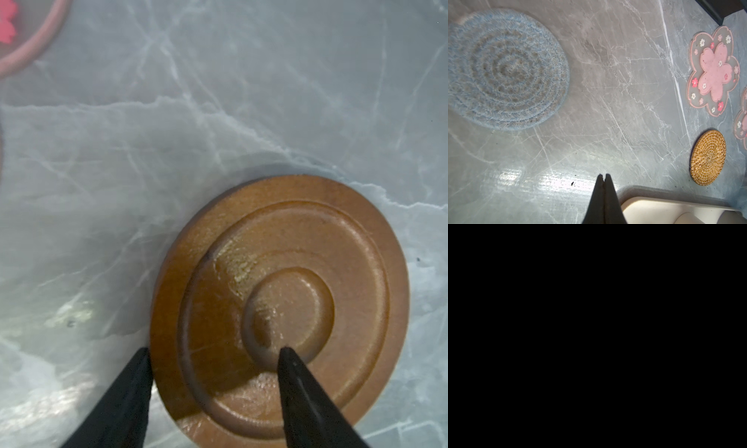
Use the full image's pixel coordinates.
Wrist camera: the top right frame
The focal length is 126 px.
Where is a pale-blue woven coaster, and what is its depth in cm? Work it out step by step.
Location: (500, 69)
Opposite edges: (482, 125), (523, 13)
Size in pixels = √((523 − 482)² + (125 − 13)²) = 119 px
Actual size ≈ 10.7 cm
Depth = focal length × actual size / size in pixels = 126 × 10.7 / 119 = 11.3 cm
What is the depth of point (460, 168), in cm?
11.9
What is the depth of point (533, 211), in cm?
14.7
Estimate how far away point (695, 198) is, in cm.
26.0
